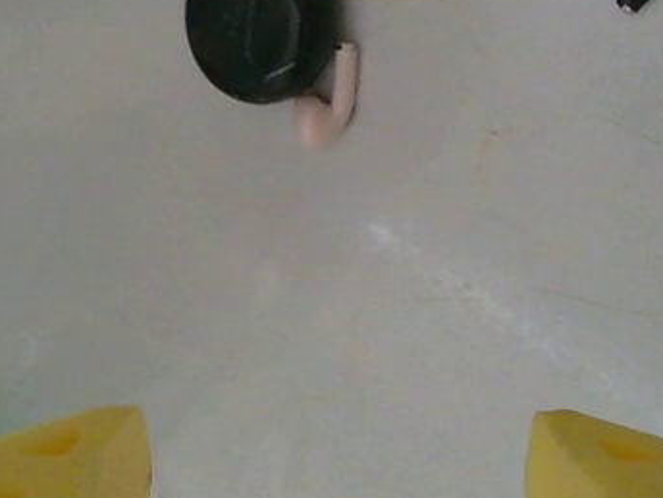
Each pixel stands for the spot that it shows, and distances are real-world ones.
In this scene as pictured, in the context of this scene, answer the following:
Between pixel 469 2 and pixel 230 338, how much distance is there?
0.484ft

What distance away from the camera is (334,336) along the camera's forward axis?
9.86 inches

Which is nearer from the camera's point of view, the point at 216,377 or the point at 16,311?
the point at 216,377

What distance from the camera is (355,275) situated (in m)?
0.24

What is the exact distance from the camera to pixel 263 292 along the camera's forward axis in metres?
0.26

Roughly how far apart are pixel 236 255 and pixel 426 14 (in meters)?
0.11

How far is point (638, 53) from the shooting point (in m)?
0.17

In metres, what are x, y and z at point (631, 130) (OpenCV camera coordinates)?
(0.072, -0.029, 0.180)

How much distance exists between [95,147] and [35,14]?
0.06 metres

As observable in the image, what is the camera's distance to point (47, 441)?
0.270ft

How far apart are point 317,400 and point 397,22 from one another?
130mm

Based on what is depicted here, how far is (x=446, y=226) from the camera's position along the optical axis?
21.6 centimetres

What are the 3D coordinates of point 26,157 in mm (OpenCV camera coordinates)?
(-127, -38, 310)

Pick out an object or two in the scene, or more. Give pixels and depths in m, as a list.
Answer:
- round black disc [265, 20]: 0.203 m

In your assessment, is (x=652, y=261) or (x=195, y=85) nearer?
(x=652, y=261)

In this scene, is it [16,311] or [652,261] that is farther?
[16,311]

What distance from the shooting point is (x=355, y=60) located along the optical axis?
0.21 metres

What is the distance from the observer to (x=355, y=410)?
0.837 feet
